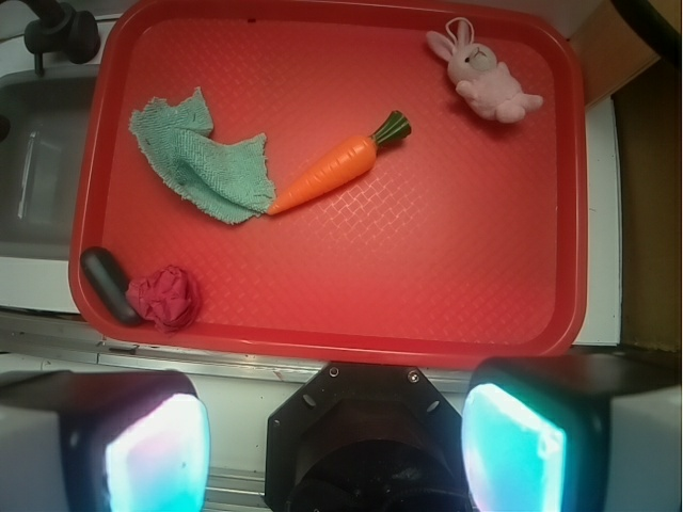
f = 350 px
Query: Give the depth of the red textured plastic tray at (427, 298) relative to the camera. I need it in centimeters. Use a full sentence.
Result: The camera sees the red textured plastic tray at (427, 298) at a depth of 28.6 centimeters.
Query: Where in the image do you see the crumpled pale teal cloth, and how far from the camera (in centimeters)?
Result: (206, 159), 27.2 centimeters
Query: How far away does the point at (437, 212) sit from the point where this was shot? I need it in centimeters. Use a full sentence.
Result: In this image, the depth of the point at (437, 212) is roughly 29.1 centimeters.
